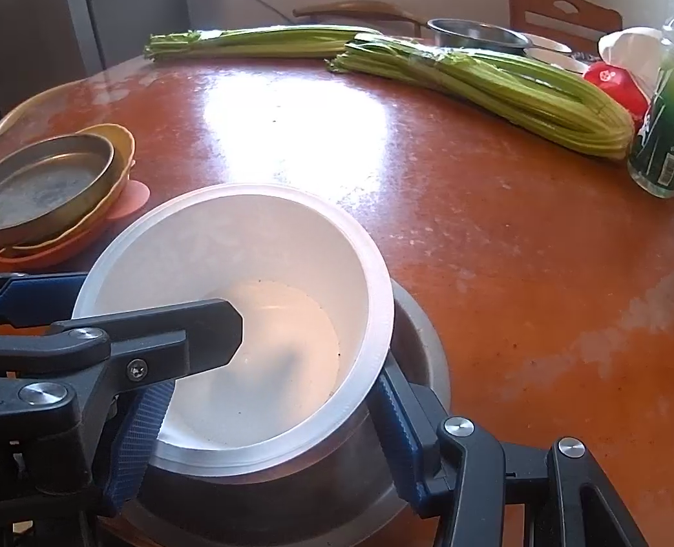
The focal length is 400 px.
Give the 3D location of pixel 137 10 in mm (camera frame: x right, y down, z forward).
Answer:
(-577, -805, 905)

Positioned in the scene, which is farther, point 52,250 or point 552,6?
point 552,6

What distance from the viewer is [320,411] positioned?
9.8cm

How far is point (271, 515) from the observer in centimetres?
10.9

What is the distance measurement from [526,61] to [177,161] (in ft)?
1.304

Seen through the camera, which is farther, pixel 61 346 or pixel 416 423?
pixel 416 423

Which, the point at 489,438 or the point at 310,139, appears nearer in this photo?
the point at 489,438

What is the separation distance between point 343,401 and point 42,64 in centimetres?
118.8

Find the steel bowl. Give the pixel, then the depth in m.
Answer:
(278, 513), 0.109 m

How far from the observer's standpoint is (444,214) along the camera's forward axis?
283 mm

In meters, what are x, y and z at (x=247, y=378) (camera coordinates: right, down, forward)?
(-0.034, 0.041, 0.150)

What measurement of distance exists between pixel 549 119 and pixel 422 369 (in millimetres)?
352

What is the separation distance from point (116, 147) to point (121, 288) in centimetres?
18.9

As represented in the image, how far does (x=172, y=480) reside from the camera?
0.371 feet

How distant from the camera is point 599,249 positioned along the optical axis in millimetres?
260

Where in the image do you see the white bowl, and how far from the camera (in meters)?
(289, 330), 0.160 meters

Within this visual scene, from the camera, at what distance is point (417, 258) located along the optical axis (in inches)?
9.88

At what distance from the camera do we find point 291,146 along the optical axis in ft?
1.141

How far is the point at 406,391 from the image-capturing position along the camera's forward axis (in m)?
0.096
